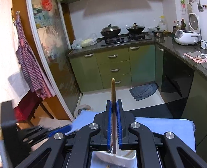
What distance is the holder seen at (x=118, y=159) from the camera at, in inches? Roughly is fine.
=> Maybe 10 inches.
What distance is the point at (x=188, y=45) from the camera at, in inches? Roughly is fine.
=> Maybe 39 inches.
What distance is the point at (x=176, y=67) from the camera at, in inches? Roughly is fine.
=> Maybe 37 inches.
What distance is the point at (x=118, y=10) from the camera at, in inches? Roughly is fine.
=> Maybe 64 inches.
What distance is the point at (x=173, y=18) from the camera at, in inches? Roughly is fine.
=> Maybe 51 inches.
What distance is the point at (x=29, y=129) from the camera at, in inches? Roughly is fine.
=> Maybe 8 inches.
